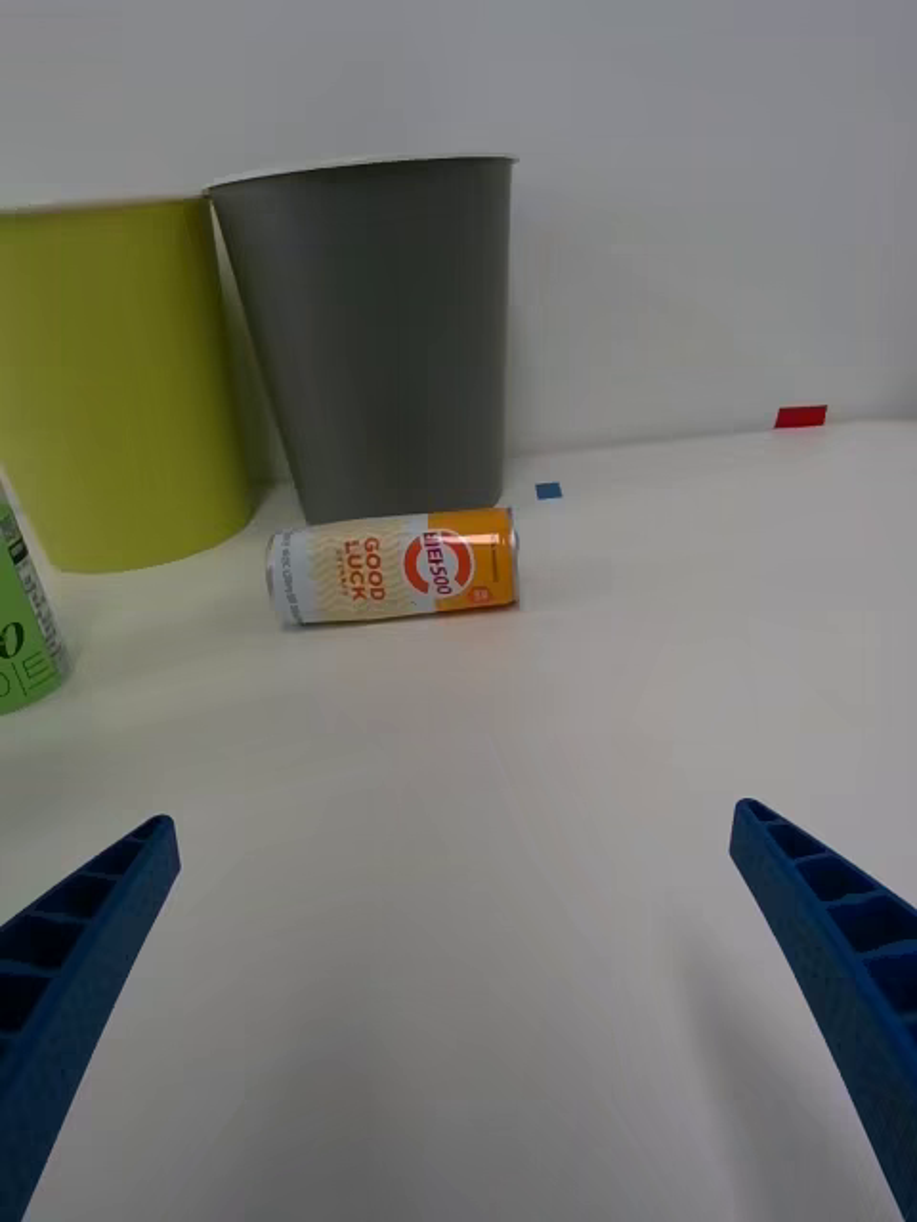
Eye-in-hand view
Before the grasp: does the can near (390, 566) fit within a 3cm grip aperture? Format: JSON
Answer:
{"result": false}
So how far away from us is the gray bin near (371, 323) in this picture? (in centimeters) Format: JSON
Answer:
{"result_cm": 45.7}
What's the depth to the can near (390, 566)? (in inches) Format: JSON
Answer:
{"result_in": 15.4}
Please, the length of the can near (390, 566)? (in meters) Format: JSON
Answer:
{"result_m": 0.130}
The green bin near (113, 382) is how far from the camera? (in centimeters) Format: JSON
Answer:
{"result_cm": 47.0}
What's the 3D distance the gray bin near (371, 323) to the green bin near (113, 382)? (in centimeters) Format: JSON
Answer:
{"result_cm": 16.8}
